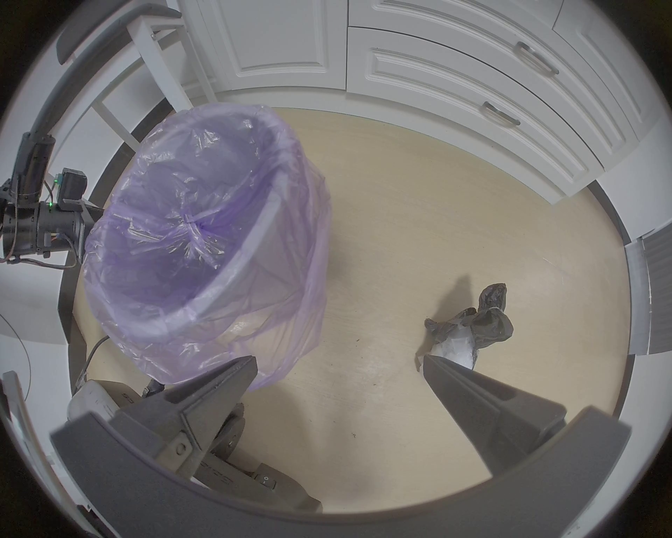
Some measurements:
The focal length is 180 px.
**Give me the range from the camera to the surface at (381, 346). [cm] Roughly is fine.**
30cm

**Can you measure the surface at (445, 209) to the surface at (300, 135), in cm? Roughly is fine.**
43cm

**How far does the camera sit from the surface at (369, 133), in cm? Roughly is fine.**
43cm

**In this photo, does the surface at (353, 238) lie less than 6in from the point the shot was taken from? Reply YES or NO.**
NO

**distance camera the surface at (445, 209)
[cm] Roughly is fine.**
37cm

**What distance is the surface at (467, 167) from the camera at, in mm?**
406mm

